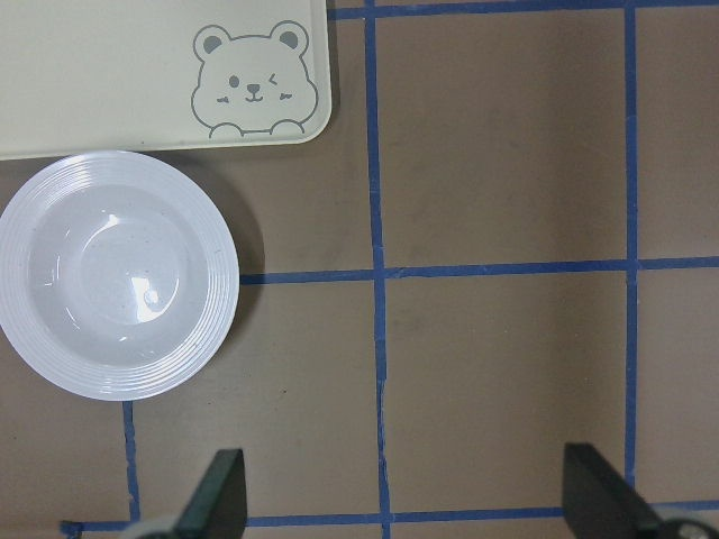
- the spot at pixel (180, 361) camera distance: 18.6 inches
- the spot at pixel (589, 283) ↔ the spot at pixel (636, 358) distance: 3.4 inches
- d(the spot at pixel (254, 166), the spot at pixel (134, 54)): 5.8 inches
